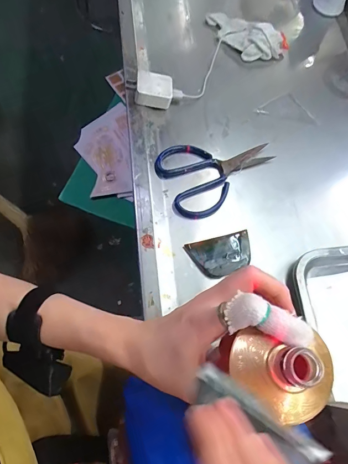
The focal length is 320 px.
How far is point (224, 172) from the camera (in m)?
0.468
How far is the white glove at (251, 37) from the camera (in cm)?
56.5
